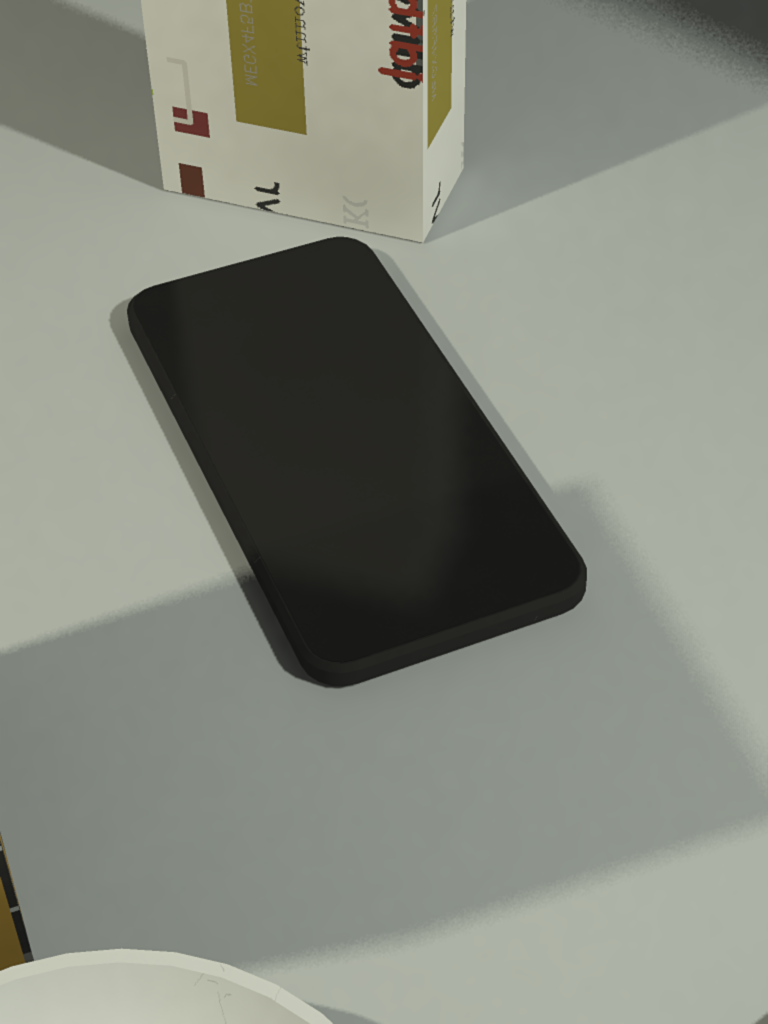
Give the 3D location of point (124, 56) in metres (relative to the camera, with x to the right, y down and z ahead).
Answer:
(-0.088, -0.155, 0.638)

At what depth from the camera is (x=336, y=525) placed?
18.58 inches

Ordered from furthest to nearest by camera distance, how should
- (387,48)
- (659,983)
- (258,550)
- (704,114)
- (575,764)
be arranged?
(704,114)
(387,48)
(258,550)
(575,764)
(659,983)

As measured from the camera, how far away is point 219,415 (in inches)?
19.71

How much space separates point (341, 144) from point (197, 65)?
0.048 meters

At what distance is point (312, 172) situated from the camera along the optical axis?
55.9 cm

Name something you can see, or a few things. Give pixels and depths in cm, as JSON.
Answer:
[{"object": "phone", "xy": [352, 461], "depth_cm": 48.8}]

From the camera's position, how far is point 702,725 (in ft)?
1.433

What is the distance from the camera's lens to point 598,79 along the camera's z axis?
62.4cm

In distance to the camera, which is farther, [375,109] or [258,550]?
[375,109]

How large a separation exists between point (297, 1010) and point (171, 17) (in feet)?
0.985

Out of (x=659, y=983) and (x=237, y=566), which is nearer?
(x=659, y=983)

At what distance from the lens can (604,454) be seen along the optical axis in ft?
1.640

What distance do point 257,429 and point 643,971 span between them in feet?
0.592

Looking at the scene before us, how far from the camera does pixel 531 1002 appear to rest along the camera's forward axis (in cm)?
38.8

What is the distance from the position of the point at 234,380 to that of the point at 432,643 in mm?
106

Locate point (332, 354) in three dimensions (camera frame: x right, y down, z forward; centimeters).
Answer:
(-1.4, -4.3, 51.7)

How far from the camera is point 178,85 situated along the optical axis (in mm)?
553
